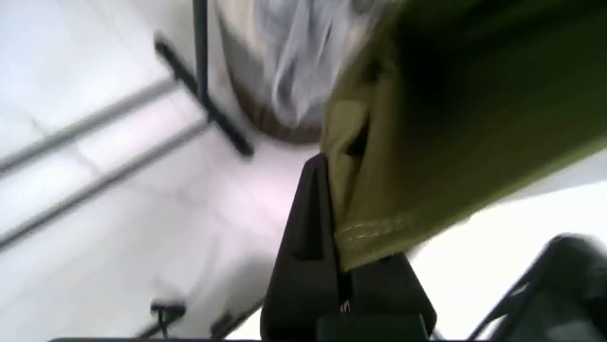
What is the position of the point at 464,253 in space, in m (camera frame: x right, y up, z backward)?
(0.492, -0.250, -0.934)

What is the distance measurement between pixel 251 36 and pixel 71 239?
0.582 m

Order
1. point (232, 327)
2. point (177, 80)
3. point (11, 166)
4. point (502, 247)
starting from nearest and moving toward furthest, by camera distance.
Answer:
point (232, 327) < point (11, 166) < point (177, 80) < point (502, 247)

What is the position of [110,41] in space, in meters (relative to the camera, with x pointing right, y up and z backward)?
(-0.524, 0.353, -0.809)

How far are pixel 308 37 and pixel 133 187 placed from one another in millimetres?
563

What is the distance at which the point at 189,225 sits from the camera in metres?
0.726

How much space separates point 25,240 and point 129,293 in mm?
240

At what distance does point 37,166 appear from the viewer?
0.673 meters

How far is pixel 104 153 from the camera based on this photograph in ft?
2.367

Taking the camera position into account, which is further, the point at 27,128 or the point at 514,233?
the point at 514,233

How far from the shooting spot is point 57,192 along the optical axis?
0.669 meters

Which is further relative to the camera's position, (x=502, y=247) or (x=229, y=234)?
(x=502, y=247)

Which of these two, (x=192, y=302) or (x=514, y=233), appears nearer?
(x=192, y=302)

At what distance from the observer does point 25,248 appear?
623mm

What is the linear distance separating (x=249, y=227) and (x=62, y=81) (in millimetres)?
592

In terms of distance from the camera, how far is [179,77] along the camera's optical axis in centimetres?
81.2

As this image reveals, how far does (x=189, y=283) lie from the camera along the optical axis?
2.260ft

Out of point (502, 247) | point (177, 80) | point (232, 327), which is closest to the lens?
point (232, 327)

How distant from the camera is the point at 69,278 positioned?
0.628m

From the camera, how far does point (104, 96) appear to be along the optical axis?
0.761 metres

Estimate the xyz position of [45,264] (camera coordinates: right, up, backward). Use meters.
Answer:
(-0.541, -0.193, -0.625)

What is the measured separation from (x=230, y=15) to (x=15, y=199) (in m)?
0.609

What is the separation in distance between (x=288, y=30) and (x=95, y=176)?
0.599 m
